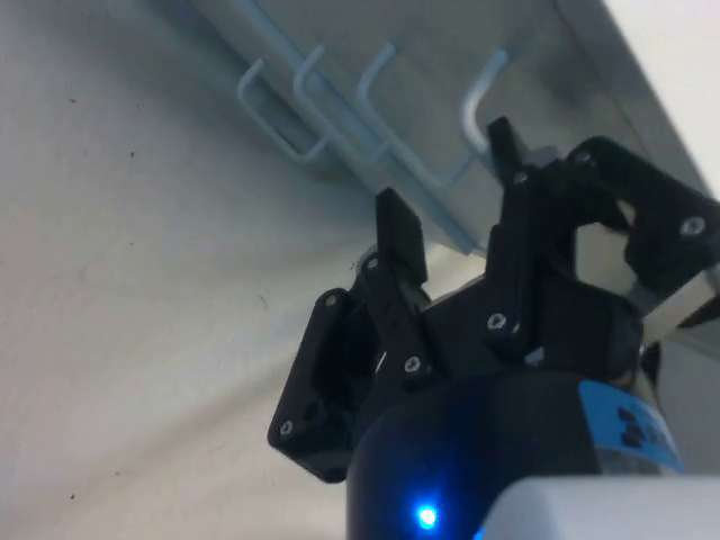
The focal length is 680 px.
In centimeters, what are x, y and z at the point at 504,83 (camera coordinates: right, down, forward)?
(5.0, -7.0, 24.4)

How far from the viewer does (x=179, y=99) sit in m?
0.461

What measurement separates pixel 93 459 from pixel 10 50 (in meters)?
0.285

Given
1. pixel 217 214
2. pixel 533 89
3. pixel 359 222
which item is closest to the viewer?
pixel 533 89

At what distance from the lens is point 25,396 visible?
472mm

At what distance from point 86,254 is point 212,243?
0.085 m

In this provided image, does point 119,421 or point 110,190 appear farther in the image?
point 119,421

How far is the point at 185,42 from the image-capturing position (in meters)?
0.452

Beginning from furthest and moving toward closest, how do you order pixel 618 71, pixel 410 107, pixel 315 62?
pixel 315 62
pixel 410 107
pixel 618 71

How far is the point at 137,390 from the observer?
1.659 ft

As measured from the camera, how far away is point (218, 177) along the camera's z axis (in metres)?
0.488

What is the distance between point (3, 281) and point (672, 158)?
40.4 centimetres

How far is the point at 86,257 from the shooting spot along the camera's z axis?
0.463 meters

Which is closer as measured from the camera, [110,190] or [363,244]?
[110,190]

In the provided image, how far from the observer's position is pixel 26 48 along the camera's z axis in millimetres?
414

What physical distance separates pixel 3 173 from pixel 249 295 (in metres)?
0.183

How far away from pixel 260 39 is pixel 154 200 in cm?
14.2

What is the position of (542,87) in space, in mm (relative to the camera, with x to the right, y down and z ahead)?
(60, -65, 227)

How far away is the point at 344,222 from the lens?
0.542m

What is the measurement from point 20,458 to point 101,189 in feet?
0.649

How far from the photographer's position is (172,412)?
0.523 meters

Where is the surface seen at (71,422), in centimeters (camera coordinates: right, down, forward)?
(-20.7, 10.0, 49.1)
